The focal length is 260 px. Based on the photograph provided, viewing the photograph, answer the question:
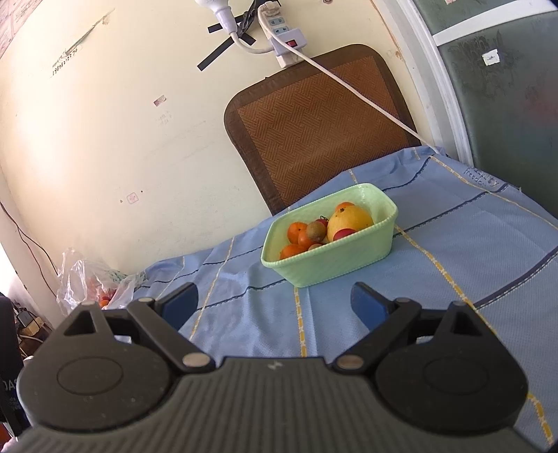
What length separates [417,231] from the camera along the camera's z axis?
302mm

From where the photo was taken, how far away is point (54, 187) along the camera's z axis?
23.25 inches

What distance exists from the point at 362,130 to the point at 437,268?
0.38m

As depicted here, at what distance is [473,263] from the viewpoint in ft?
0.66

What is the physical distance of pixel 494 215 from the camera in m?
0.24

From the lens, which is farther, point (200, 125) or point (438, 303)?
point (200, 125)

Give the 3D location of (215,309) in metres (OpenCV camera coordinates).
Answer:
(-0.091, 0.120, 0.356)

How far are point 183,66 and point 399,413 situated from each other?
0.64m

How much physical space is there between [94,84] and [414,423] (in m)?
0.80

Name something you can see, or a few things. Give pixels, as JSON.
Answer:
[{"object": "white cable", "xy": [349, 87]}]

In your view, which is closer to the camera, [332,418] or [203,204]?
[332,418]

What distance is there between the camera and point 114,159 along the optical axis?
56.3 centimetres

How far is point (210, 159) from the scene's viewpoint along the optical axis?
22.15 inches

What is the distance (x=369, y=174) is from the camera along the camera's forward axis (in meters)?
0.52

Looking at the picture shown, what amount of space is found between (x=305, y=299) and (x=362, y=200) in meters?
0.20

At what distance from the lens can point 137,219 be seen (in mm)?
625

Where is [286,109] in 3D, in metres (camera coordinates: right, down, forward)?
(0.016, -0.239, 0.495)
